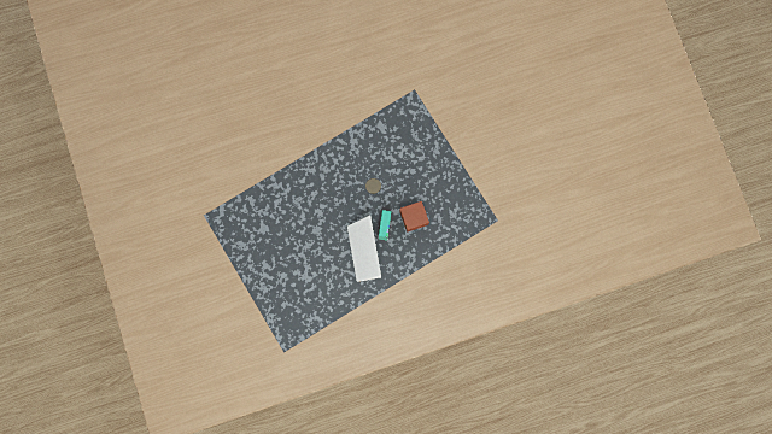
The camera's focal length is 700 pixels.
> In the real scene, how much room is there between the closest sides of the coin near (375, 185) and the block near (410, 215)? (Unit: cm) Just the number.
4
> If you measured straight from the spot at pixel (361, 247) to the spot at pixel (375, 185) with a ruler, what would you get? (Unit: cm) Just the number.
11
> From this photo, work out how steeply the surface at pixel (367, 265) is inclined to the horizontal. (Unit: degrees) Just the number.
65
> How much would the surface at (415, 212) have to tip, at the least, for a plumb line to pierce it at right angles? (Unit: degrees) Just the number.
0
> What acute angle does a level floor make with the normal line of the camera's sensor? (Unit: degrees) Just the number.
83
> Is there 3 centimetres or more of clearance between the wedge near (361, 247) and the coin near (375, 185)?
yes
